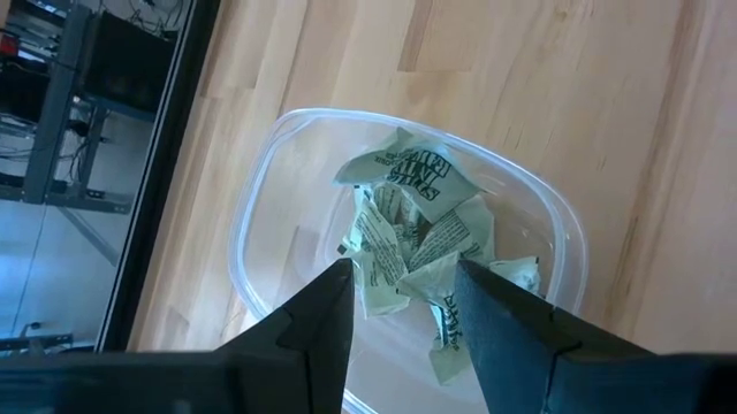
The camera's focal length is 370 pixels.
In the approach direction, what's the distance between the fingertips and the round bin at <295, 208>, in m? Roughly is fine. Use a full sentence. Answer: In the pointing direction, the distance still to close between the jaws and the round bin at <295, 208> is 0.12m.
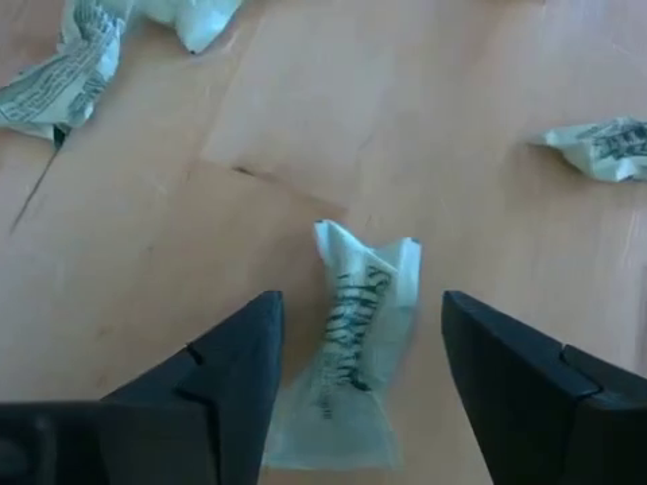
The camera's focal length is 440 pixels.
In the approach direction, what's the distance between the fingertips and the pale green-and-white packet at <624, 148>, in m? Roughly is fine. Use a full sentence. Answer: In the pointing direction, the distance still to close between the jaws and the pale green-and-white packet at <624, 148> is 0.03m.
